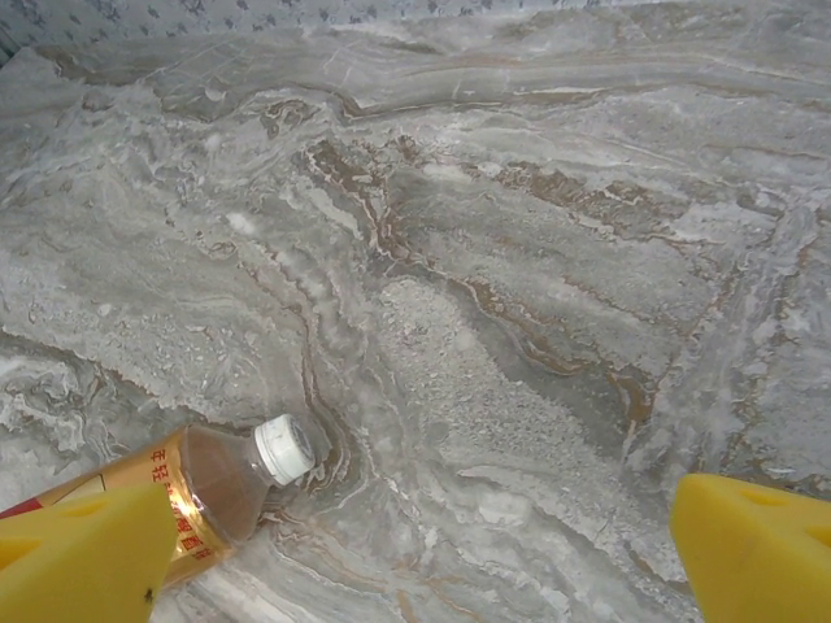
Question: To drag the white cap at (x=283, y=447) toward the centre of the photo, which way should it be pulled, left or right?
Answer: right

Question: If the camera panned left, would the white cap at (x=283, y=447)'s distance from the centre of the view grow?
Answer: no

